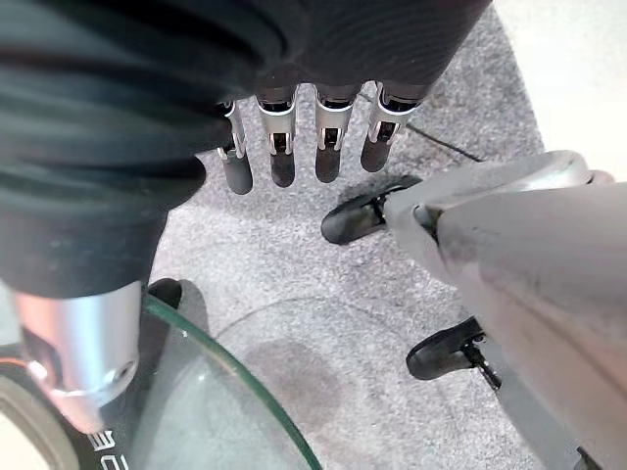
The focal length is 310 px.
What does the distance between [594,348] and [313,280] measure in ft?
1.632

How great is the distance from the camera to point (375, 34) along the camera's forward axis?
0.056 meters

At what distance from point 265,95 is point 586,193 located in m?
0.151

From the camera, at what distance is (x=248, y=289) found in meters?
0.619

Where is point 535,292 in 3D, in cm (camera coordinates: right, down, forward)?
(9.8, 1.7, 12.9)

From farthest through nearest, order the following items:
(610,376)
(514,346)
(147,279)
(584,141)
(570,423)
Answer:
(584,141) > (514,346) > (570,423) > (610,376) > (147,279)

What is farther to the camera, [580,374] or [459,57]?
[459,57]

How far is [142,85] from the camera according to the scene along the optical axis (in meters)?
0.038

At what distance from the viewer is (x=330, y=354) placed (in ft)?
2.031

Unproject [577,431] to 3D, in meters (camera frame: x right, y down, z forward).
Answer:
(0.116, 0.075, 0.128)

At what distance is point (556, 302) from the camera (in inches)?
4.61

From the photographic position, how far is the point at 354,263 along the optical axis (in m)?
0.577

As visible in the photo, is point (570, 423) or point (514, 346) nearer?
point (570, 423)

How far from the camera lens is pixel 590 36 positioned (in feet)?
1.520

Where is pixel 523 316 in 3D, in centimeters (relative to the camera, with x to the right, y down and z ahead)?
(9.9, 2.9, 13.7)

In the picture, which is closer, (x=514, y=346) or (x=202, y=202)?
(x=514, y=346)

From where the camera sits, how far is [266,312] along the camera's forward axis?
0.624 m

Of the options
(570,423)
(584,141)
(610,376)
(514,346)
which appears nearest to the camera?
(610,376)

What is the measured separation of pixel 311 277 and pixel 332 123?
473 millimetres

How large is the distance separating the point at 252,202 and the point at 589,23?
0.603 m

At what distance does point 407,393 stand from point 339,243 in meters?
0.325

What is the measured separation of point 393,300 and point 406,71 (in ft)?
1.799

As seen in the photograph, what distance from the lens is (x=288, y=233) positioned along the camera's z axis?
0.583m
